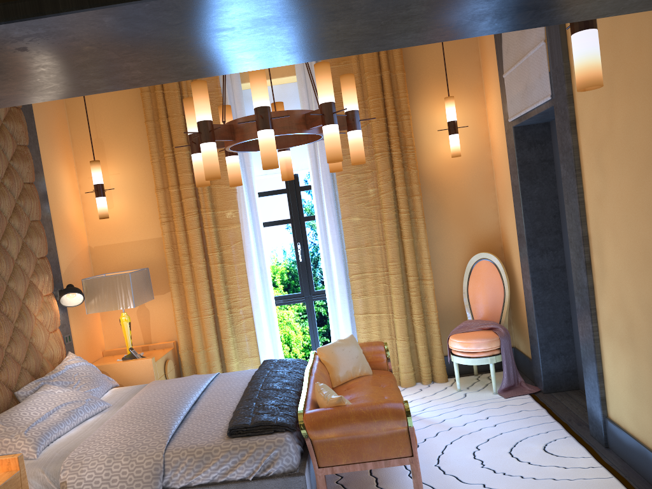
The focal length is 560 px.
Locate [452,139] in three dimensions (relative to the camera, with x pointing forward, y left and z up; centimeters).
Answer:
(502, -112, 104)

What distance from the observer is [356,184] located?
16.9ft

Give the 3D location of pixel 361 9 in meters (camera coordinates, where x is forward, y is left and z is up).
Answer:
(1.28, -0.08, 0.56)

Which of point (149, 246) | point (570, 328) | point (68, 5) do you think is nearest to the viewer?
point (68, 5)

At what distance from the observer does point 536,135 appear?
4435 millimetres

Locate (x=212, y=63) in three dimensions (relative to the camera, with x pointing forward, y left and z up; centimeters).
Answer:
(152, 31, 52)

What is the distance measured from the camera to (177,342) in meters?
5.46

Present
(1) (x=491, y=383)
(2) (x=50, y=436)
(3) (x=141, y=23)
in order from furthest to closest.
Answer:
(1) (x=491, y=383) → (2) (x=50, y=436) → (3) (x=141, y=23)

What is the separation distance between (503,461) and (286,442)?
1427mm

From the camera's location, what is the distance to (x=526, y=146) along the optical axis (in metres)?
4.44

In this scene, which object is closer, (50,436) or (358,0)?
(358,0)

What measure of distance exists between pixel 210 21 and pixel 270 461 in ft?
7.83

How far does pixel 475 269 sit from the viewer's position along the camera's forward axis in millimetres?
5182

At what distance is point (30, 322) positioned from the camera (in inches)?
162

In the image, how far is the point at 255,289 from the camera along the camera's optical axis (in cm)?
523

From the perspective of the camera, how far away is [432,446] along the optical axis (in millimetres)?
3871

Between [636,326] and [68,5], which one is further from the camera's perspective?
[636,326]

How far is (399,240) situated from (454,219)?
57 cm

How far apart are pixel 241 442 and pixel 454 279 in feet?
9.68

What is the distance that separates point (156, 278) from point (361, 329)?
2.02 m

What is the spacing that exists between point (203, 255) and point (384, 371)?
1976mm

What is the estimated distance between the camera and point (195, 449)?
3.04m

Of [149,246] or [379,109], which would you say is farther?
[149,246]
